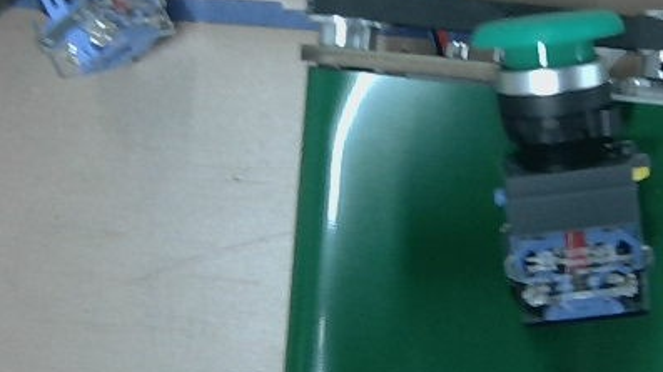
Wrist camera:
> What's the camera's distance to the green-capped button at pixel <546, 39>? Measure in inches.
The green-capped button at pixel <546, 39> sits about 7.9 inches away.
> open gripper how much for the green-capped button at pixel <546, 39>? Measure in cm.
Something like 1.4 centimetres.
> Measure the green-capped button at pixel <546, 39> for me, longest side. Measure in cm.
It comes to about 3.8 centimetres.
